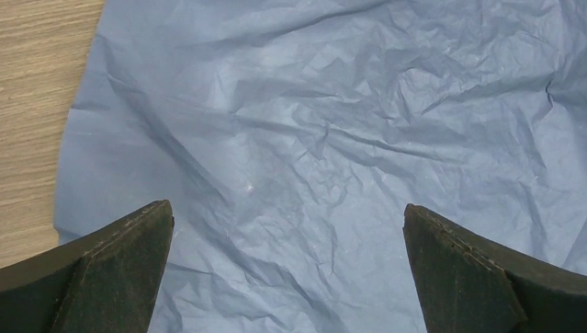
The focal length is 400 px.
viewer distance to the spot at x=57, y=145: 31.4 centimeters
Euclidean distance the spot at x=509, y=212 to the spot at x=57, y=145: 39.7 centimeters
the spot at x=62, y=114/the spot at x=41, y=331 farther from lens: the spot at x=62, y=114
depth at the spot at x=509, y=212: 36.7 centimeters
